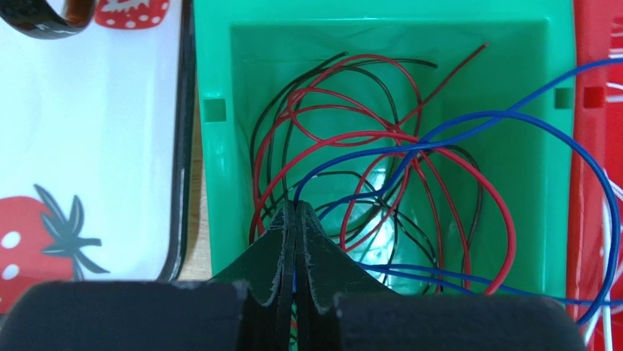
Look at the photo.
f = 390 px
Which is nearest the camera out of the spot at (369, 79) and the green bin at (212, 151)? The nearer one is the green bin at (212, 151).
